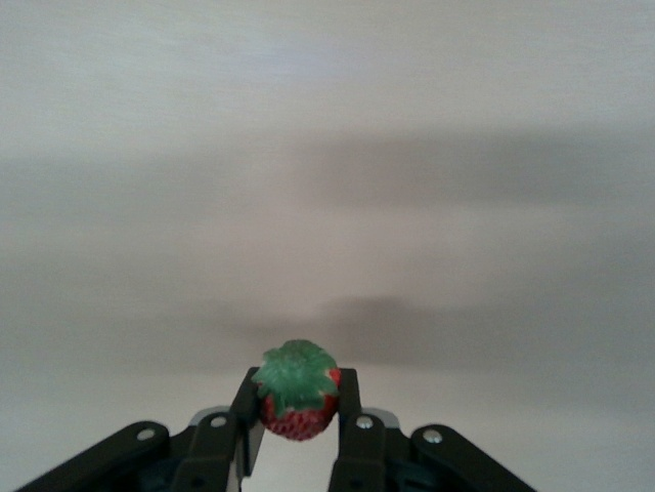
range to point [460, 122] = 6.4 inches
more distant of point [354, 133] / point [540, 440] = point [540, 440]
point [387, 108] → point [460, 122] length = 1.2 inches
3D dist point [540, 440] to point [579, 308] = 3.2 inches
